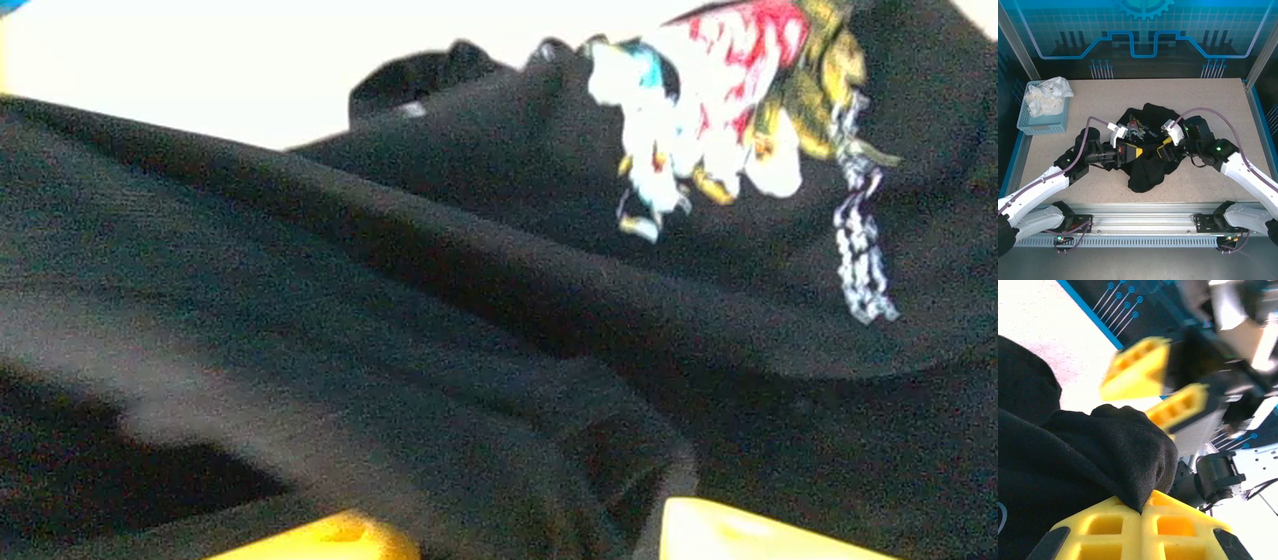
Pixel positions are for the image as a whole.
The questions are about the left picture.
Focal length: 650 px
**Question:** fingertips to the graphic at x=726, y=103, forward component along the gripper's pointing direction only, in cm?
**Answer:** approx. 20.8 cm

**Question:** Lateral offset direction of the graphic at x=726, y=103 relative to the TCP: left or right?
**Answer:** right

